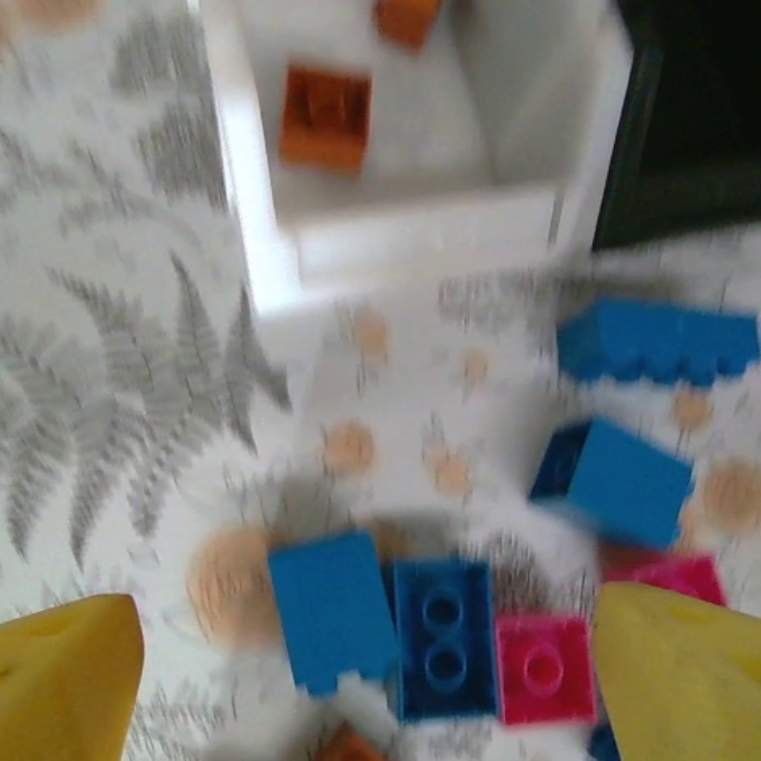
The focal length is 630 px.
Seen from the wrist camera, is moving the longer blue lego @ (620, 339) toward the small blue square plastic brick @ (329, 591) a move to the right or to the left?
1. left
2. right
1
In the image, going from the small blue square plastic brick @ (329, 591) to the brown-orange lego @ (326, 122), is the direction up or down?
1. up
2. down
1
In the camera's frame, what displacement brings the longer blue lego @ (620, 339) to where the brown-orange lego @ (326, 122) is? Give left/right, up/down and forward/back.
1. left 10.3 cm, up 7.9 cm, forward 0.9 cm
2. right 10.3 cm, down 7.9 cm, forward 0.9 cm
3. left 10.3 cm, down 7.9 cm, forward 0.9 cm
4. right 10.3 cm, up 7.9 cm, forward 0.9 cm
1
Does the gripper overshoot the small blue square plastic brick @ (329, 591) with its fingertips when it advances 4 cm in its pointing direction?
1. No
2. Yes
1
